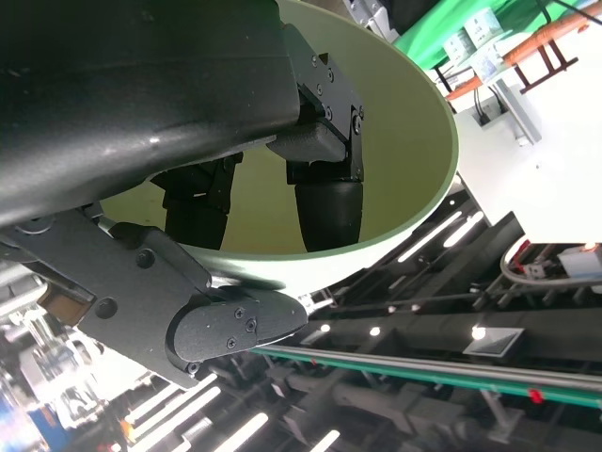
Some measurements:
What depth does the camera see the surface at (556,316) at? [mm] 3825 millimeters
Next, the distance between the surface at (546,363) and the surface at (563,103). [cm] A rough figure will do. 288 centimeters
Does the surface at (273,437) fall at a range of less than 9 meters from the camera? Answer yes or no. Yes
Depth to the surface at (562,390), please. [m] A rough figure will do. 2.74 meters
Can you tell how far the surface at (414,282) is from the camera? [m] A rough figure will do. 5.94 meters
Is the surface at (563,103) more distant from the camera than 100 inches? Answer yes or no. No
